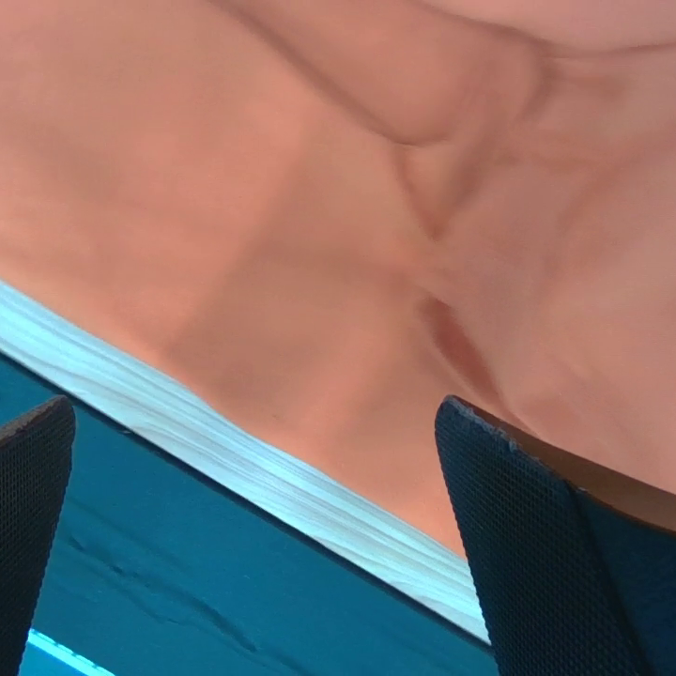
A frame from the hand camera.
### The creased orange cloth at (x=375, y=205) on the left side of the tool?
Nope

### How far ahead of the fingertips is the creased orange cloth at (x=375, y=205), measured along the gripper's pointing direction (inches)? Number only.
2.4

